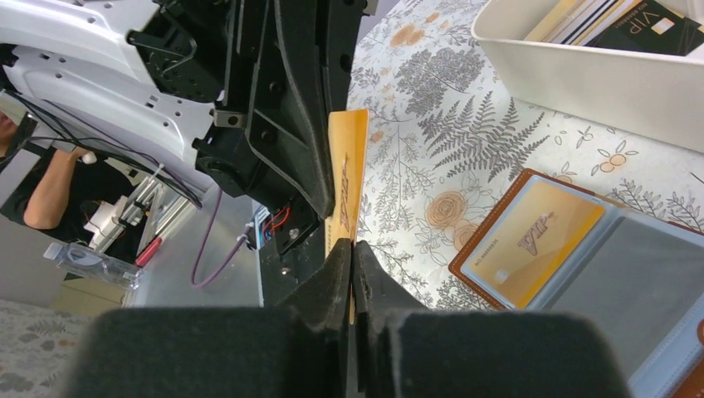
Suppose the yellow-orange card at pixel [550, 215] got nudged directly toward the yellow card at pixel [348, 122]. Would it move to the left or right in the image? left
If something is placed just right of the yellow-orange card at pixel [550, 215] in the picture, is it on the side of the yellow-orange card at pixel [550, 215] that faces the yellow card at pixel [348, 122]? no
